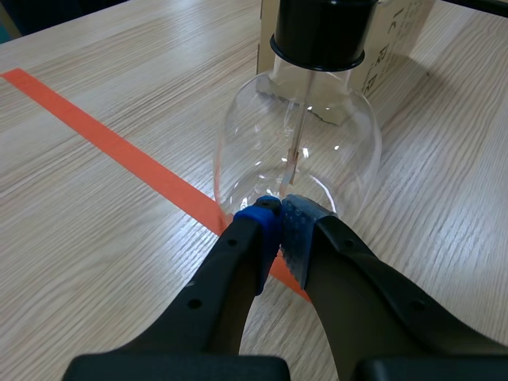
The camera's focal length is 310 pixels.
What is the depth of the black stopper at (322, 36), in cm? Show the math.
Actual span ≈ 3.8 cm
Edge pixels: (271, 36), (367, 36)
Span in the image = 367 - 271 = 96 px
Depth = focal length · actual span / span in the image = 310 · 3.8 / 96 = 12.3 cm
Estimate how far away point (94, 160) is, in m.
0.239
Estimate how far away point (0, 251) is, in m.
0.189
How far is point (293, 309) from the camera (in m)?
0.177
